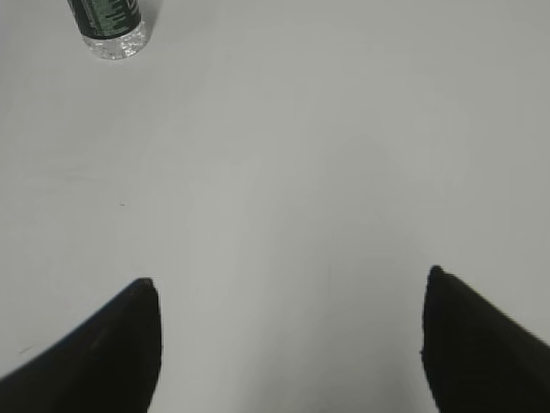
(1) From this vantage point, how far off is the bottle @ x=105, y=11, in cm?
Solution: 45.1 cm from the camera.
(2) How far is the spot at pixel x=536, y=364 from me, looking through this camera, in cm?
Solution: That's 7.9 cm.
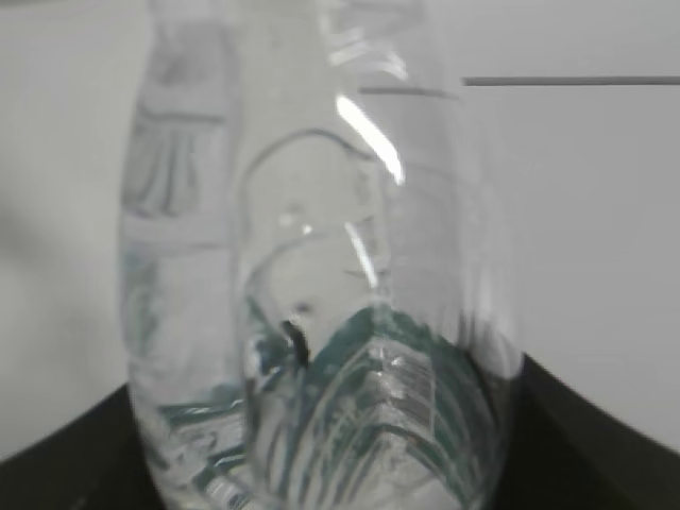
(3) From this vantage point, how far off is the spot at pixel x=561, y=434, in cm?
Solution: 7.4 cm from the camera.
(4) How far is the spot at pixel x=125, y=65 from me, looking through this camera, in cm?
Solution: That's 23.1 cm.
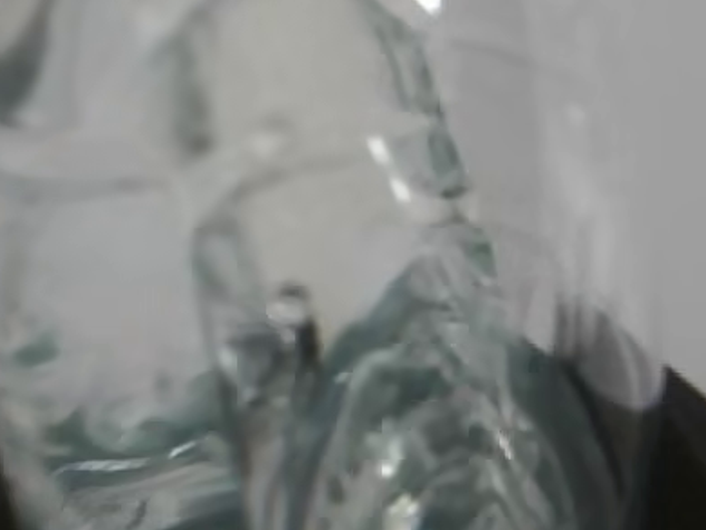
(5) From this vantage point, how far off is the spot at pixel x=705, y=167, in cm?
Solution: 36.7 cm from the camera.
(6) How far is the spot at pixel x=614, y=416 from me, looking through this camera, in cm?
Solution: That's 9.9 cm.
